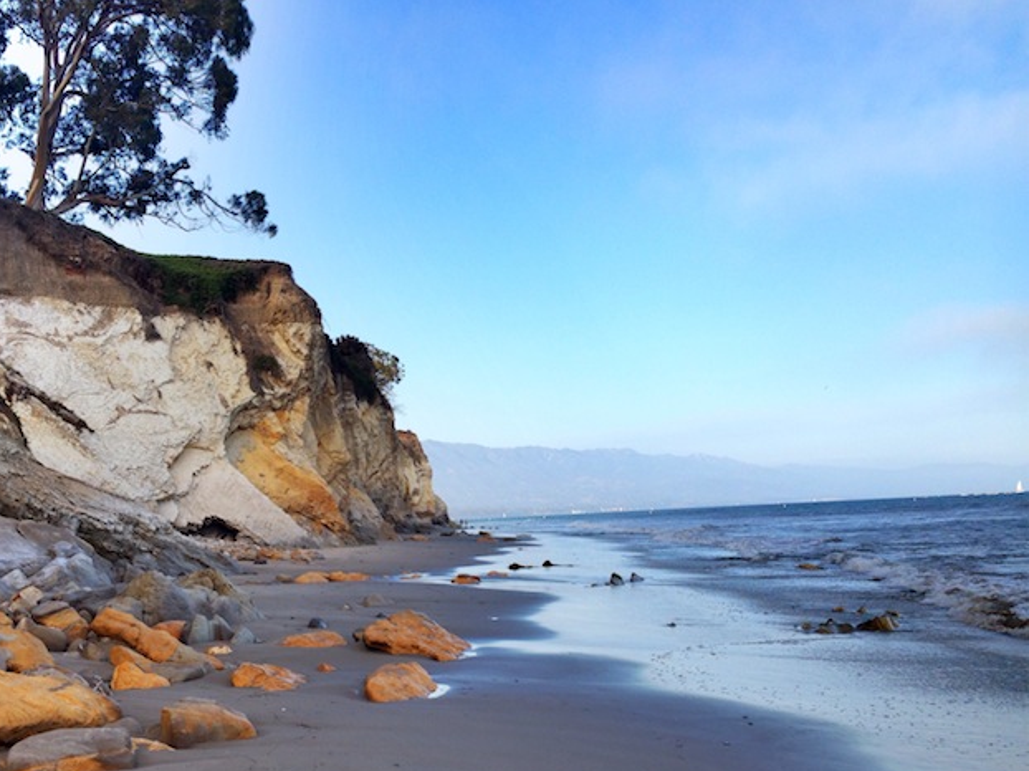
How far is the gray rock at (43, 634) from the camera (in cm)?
587.1
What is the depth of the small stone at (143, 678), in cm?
484.8
